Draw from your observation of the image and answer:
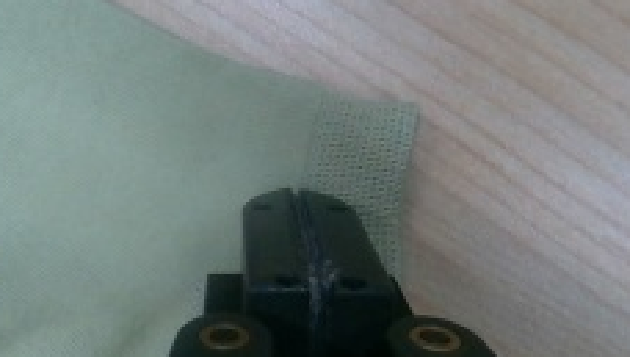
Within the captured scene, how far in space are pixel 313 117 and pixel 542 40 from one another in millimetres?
47

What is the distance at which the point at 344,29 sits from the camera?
4.89 inches

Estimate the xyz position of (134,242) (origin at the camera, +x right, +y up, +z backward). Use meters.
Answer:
(-0.035, -0.012, -0.112)

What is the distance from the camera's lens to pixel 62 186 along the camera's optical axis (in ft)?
0.371

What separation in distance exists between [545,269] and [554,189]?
0.050 ft

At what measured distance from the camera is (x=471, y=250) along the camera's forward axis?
0.116 metres

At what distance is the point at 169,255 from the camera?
0.112 m

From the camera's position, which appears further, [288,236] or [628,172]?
[628,172]

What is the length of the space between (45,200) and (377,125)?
6.6 centimetres

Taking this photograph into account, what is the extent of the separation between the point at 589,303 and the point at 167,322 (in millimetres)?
77

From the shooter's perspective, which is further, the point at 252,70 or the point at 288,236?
the point at 252,70

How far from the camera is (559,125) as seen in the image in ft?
0.401

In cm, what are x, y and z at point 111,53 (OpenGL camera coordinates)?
(-4.2, 2.6, -12.0)

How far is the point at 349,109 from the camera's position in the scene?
12.0cm

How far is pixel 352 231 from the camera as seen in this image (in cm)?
8.9

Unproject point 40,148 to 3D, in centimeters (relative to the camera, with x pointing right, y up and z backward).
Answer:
(-5.5, 0.6, -11.4)

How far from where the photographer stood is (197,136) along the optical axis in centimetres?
11.7

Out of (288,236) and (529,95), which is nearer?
(288,236)

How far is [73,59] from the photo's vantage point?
0.391ft

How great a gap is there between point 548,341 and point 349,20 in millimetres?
72

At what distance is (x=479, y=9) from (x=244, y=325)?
0.277 feet
